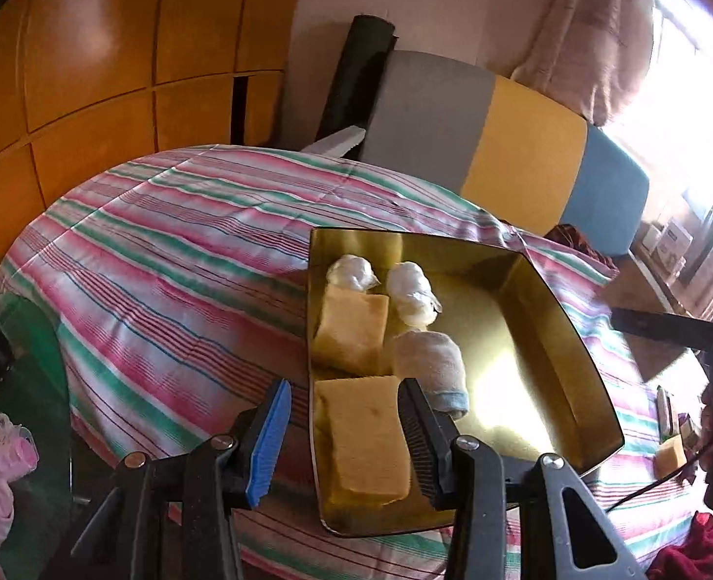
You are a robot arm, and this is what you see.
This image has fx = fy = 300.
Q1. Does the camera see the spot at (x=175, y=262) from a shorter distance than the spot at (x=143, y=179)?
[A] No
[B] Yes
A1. [B] Yes

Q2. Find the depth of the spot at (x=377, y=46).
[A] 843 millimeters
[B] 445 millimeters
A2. [A] 843 millimeters

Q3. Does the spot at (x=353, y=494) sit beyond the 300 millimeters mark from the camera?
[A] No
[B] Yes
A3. [A] No

